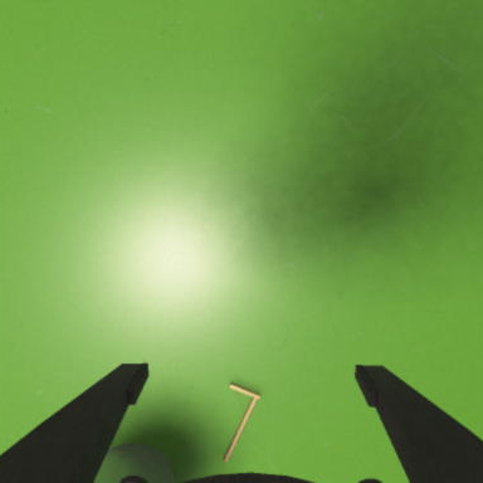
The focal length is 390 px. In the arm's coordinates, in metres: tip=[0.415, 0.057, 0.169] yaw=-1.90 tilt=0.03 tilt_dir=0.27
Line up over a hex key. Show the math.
Hex key: pixel (244, 418)
Spot straight below the gripper: (254, 275)
Offset right in the picture ≈ -0.007 m
Offset up in the picture ≈ -0.098 m
Picture right, in the arm's axes = (cos(yaw), sin(yaw)) = (cos(-1.90), sin(-1.90)) = (-0.323, -0.946)
Picture up, in the arm's axes = (-sin(yaw), cos(yaw)) = (0.946, -0.323)
Move = offset right × picture right + offset up × picture up = -0.007 × (-0.323, -0.946) + (-0.098) × (0.946, -0.323) = (-0.090, 0.038) m
Target = tip + move = (0.415, 0.057) + (-0.090, 0.038) = (0.325, 0.095) m
Distance to move = √((-0.090)² + 0.038²) = 0.098 m
Already lined up (within 0.02 m)? 0.098 ≥ 0.02, so no
